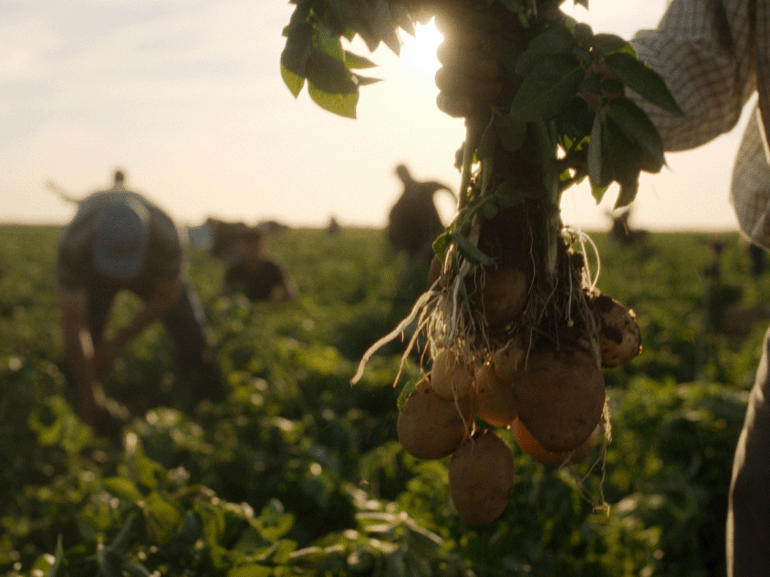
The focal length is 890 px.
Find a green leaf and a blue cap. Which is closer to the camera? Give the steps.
Green leaf: at (598, 152), depth: about 94.9 cm
Blue cap: at (121, 240), depth: about 287.9 cm
Comparison: 94.9 < 287.9
Answer: green leaf
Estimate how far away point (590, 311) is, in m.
1.038
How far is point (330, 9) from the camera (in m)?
0.977
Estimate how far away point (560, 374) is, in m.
0.982
